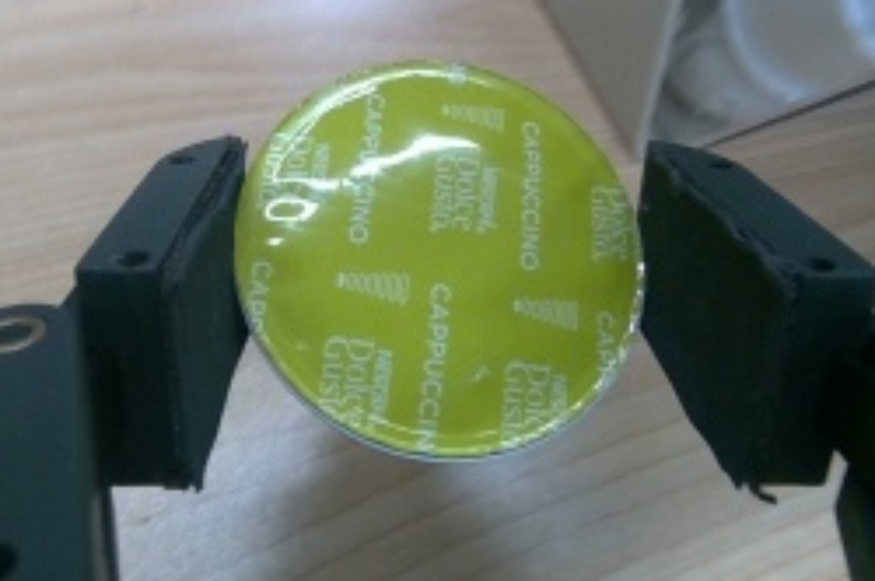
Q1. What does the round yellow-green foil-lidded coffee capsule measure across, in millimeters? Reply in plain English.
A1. It measures about 47 mm.

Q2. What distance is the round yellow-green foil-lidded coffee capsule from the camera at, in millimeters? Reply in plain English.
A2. It's 86 mm away.

